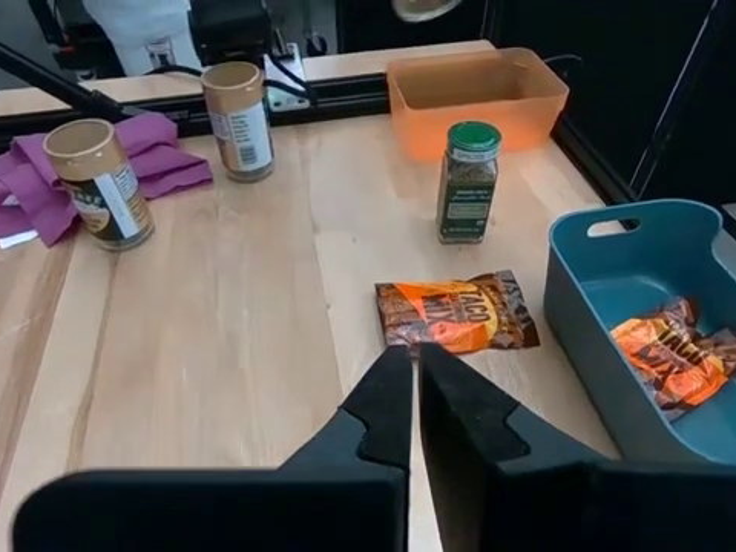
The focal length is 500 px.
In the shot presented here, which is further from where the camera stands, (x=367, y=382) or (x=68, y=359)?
(x=68, y=359)

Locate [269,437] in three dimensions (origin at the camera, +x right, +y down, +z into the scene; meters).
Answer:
(-0.070, 0.114, 0.345)

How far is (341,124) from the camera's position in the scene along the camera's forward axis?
63.0 cm

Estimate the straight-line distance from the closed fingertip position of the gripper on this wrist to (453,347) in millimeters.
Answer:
287

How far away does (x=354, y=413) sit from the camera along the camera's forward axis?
72 millimetres

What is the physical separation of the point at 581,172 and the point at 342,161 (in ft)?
0.876

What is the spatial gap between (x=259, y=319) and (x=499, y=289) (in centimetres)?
20.5

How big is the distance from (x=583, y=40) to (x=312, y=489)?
1.483m

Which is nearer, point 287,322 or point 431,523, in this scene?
point 431,523

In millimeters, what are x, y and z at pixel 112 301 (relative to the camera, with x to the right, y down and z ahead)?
(-225, 22, 432)

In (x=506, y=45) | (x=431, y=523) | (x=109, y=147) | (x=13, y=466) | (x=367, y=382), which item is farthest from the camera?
(x=506, y=45)

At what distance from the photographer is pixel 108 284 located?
1.464 ft

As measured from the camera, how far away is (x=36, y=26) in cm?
250.6

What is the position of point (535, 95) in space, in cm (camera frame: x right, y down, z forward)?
(20.4, -21.9, 60.2)

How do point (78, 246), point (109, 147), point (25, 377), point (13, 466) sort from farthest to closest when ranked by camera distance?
1. point (78, 246)
2. point (109, 147)
3. point (25, 377)
4. point (13, 466)

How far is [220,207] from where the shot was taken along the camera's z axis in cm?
52.1

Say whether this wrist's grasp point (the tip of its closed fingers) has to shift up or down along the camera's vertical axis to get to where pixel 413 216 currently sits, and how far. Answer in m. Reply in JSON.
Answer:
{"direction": "up", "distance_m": 0.079}

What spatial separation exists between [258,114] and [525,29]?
99.7 cm

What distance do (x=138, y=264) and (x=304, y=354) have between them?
195 millimetres

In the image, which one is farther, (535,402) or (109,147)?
(109,147)

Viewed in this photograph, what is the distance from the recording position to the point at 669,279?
422mm

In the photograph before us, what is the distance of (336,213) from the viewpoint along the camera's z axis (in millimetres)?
510

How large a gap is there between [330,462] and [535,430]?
2.9cm

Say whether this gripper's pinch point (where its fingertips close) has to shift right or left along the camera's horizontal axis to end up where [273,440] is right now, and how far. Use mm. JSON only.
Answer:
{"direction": "left", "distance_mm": 75}

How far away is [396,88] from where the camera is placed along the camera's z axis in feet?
1.868

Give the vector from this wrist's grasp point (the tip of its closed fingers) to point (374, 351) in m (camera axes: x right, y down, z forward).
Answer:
(-0.004, 0.041, 0.285)

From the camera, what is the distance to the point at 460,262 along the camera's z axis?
1.506 ft
